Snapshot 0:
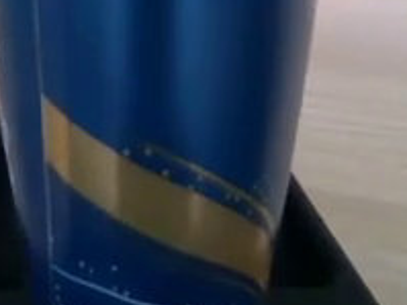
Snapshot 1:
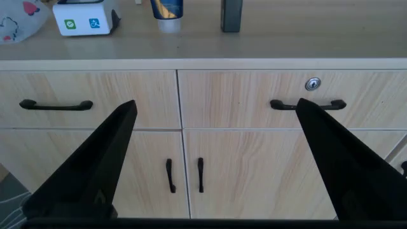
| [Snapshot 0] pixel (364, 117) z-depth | 27.4 centimeters |
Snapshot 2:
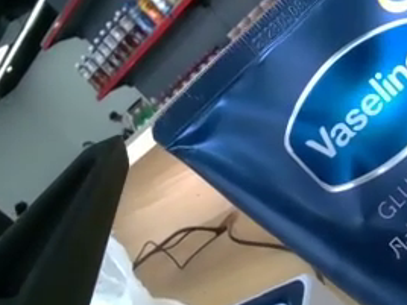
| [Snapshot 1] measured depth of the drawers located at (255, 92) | 30.8 centimeters |
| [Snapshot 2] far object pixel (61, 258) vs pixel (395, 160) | pixel (395, 160) |
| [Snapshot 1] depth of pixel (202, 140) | 37.7 centimeters |
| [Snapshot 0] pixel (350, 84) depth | 29.0 centimeters |
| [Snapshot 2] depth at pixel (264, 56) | 11.6 centimeters |
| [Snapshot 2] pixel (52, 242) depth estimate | 9.2 centimeters |
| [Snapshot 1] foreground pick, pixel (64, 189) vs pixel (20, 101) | pixel (64, 189) |
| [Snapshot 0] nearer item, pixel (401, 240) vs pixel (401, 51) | pixel (401, 240) |
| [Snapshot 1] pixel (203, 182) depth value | 48.6 centimeters |
